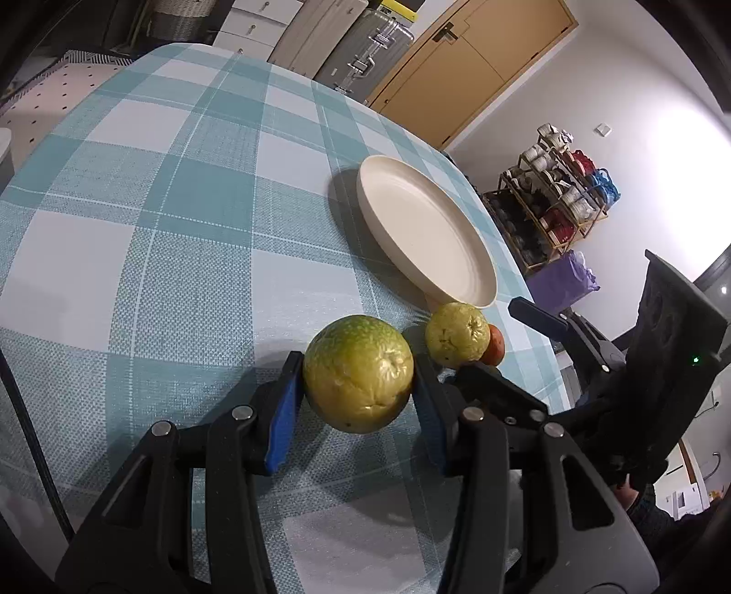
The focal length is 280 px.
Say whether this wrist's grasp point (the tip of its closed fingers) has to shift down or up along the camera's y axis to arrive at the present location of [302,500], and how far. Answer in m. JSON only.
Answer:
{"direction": "down", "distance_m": 0.065}

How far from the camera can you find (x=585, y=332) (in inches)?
6.81

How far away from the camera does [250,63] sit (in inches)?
12.27

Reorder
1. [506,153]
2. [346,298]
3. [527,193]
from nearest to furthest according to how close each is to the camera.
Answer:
1. [346,298]
2. [527,193]
3. [506,153]

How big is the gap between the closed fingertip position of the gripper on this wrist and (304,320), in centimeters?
4.3

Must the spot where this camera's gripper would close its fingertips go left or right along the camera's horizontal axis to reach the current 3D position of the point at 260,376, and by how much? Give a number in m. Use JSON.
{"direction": "left", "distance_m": 0.047}

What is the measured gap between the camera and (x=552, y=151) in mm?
1356

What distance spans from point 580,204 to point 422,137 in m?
1.59

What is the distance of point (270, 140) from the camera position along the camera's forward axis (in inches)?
9.03

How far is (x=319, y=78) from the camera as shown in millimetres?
1277

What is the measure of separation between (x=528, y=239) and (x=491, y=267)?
62.62 inches

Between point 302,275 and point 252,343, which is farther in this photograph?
point 302,275

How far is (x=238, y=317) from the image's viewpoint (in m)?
0.13

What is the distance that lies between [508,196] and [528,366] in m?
1.79

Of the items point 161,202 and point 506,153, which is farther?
point 506,153

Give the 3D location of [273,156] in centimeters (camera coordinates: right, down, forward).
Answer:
(-7.4, -11.3, 21.9)

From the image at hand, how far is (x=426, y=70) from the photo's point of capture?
169.5 cm

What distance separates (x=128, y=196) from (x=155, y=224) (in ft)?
0.10

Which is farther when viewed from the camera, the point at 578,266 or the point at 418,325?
the point at 578,266

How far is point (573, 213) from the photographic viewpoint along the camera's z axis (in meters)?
1.23

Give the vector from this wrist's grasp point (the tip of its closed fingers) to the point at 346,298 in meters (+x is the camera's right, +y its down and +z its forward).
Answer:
(-0.008, -0.027, 0.054)

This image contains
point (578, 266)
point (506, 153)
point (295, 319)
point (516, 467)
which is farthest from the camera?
point (506, 153)

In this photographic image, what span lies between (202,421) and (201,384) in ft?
0.06

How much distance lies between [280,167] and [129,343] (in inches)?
7.09

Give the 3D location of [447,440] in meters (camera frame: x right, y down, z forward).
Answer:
(0.024, 0.042, 0.066)

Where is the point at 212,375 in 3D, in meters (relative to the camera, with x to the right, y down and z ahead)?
(-0.066, 0.041, 0.110)

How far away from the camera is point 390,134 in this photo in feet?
1.47
